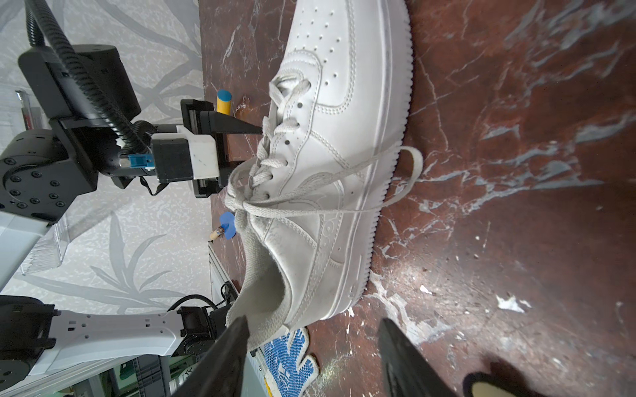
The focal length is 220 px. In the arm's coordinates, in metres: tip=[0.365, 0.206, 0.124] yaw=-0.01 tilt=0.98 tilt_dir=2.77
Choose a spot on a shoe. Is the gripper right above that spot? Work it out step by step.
Shoe: at (308, 204)
Spot straight below the gripper: (437, 257)
Error right in the picture ≈ -0.054 m
Error up in the picture ≈ 0.036 m
Picture right, in the arm's axes = (cos(yaw), sin(yaw)) = (cos(-0.01), sin(-0.01)) = (1.000, -0.010)
Picture up, in the arm's axes = (-sin(yaw), cos(yaw)) = (0.010, 1.000)
Move = error right · picture right + error up · picture up = -0.054 · (1.000, -0.010) + 0.036 · (0.010, 1.000) = (-0.054, 0.037) m
Goal = tip + move = (0.365, 0.206) + (-0.054, 0.037) = (0.311, 0.243) m
Distance to move = √((-0.054)² + 0.037²) = 0.065 m
Lined up (within 0.02 m)? 0.065 ≥ 0.02, so no
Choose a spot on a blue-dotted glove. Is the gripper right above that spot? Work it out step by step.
Blue-dotted glove: at (292, 373)
Spot straight below the gripper: (437, 257)
Error right in the picture ≈ -0.198 m
Error up in the picture ≈ -0.252 m
Picture right, in the arm's axes = (cos(yaw), sin(yaw)) = (cos(-0.01), sin(-0.01)) = (1.000, -0.010)
Picture up, in the arm's axes = (-sin(yaw), cos(yaw)) = (0.010, 1.000)
Move = error right · picture right + error up · picture up = -0.198 · (1.000, -0.010) + (-0.252) · (0.010, 1.000) = (-0.201, -0.250) m
Goal = tip + move = (0.365, 0.206) + (-0.201, -0.250) = (0.164, -0.044) m
Distance to move = √((-0.201)² + (-0.250)²) = 0.321 m
Lined up (within 0.02 m)? 0.321 ≥ 0.02, so no
